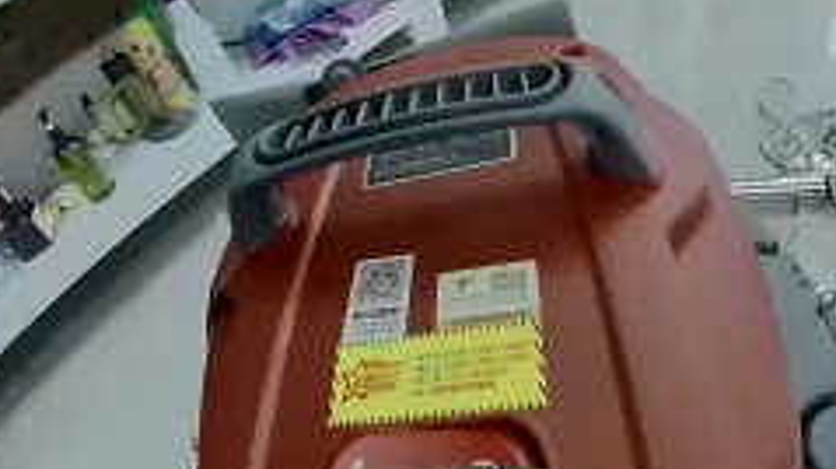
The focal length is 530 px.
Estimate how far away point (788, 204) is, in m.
0.684
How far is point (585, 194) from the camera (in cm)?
16.1
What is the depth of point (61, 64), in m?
1.081
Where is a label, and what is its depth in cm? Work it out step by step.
Pixel: (480, 369)
Endpoints: (429, 335), (440, 418)
Size in the image = sqrt((440 - 429)**2 + (418 - 335)**2) = 84 px
Physical size ~ 2.2 cm
Depth = focal length * physical size / size in the image = 530 * 2.2 / 84 = 13.9 cm
